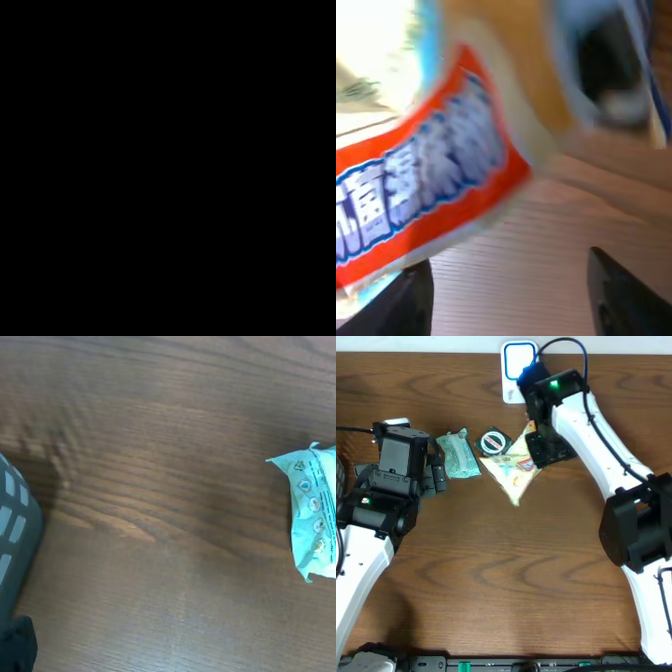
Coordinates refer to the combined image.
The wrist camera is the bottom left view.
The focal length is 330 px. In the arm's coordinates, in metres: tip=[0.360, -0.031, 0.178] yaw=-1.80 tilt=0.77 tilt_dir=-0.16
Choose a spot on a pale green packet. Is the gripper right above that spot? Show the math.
Pale green packet: at (332, 511)
Going straight down, the gripper lands at: (205, 629)
Offset right in the picture ≈ 0.099 m
Offset up in the picture ≈ 0.089 m
Picture right, in the arm's axes = (cos(yaw), sin(yaw)) = (cos(-1.80), sin(-1.80)) = (-0.227, -0.974)
Picture up, in the arm's axes = (-sin(yaw), cos(yaw)) = (0.974, -0.227)
Move = offset right * picture right + offset up * picture up = 0.099 * (-0.227, -0.974) + 0.089 * (0.974, -0.227) = (0.064, -0.117) m
New position = tip + move = (0.360, -0.031) + (0.064, -0.117) = (0.424, -0.148) m
Distance to move = sqrt(0.064^2 + (-0.117)^2) = 0.133 m
Lined up (within 0.02 m)? 0.133 >= 0.02, so no
